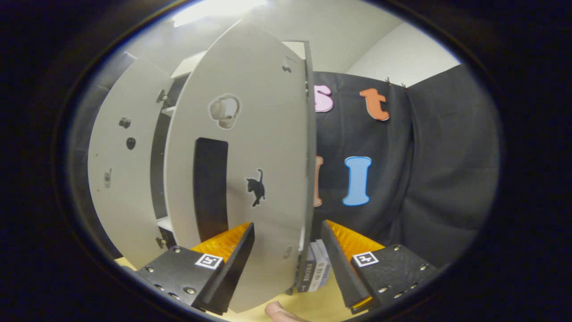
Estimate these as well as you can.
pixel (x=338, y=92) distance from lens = 767 mm
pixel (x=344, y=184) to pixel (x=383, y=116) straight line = 555 mm
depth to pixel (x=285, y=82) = 267 mm
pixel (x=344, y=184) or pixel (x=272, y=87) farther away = pixel (x=344, y=184)
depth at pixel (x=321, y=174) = 770 mm
